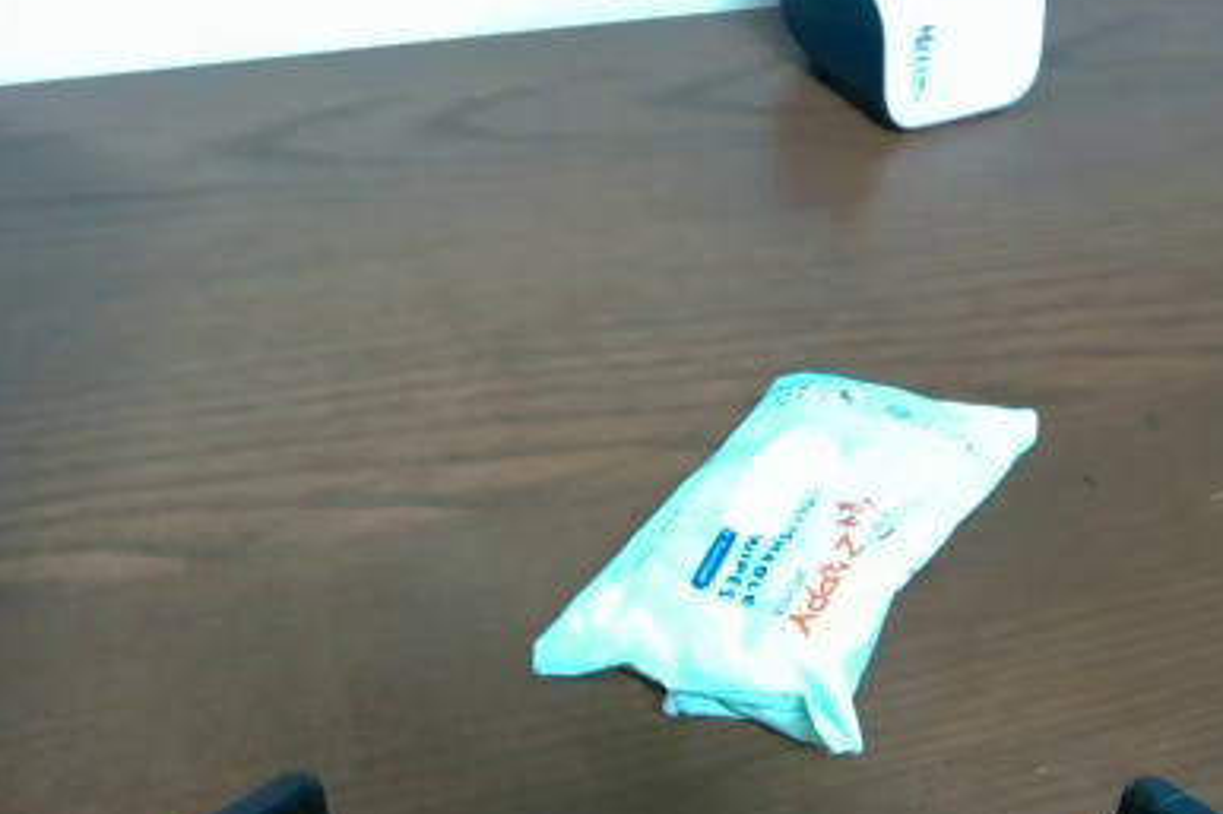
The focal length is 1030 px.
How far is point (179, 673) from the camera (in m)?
0.257
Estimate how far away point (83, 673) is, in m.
0.257
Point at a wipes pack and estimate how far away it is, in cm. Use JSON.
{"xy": [736, 606], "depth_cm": 24.4}
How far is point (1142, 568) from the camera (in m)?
0.283
